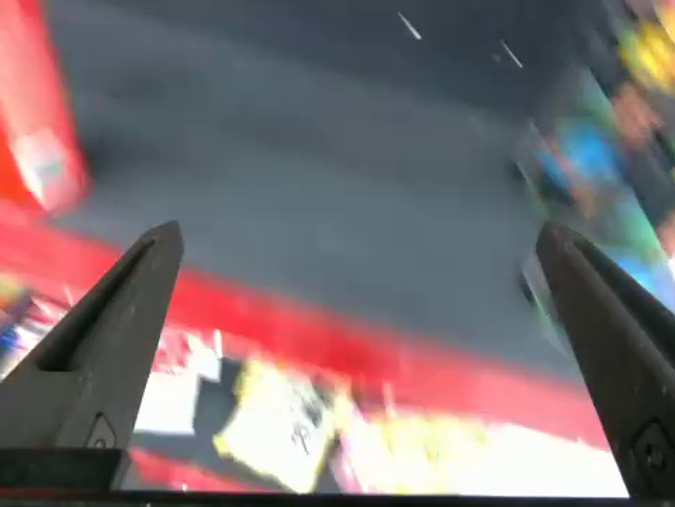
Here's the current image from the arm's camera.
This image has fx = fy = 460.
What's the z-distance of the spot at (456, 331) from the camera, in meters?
0.273 m from the camera.
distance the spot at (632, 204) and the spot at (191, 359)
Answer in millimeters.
roughly 552 mm
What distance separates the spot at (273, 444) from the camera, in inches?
Its depth is about 23.6 in.
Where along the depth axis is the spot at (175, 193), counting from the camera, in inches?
12.1 in.
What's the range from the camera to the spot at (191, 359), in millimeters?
633 mm, roughly.
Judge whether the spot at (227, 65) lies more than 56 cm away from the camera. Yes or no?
no
